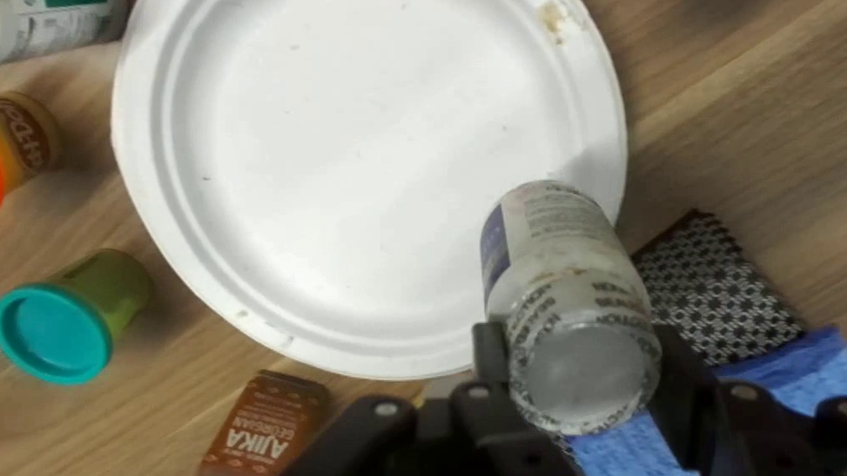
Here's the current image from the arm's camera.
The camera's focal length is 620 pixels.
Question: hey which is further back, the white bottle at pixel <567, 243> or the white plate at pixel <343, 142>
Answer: The white plate

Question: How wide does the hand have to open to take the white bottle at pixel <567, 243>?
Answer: 3.8 centimetres

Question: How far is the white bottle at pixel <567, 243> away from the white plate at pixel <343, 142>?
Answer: 15.0 centimetres

